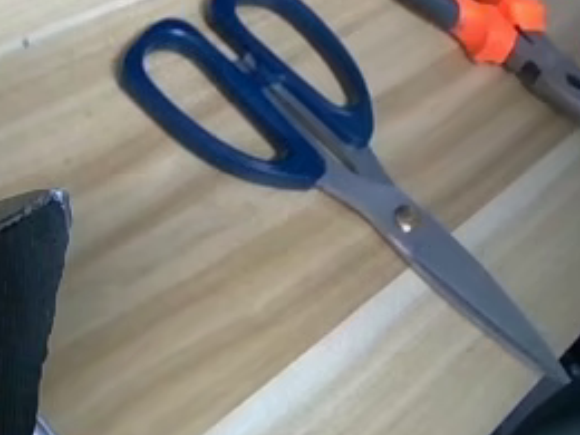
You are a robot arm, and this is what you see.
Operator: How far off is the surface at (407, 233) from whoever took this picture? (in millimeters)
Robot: 299 millimeters
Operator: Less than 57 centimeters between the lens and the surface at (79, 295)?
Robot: Yes
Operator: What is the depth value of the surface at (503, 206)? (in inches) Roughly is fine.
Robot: 13 inches
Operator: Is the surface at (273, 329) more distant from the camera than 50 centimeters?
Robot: No
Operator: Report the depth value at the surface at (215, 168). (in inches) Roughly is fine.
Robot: 12 inches
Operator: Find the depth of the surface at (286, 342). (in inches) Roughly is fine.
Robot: 11 inches
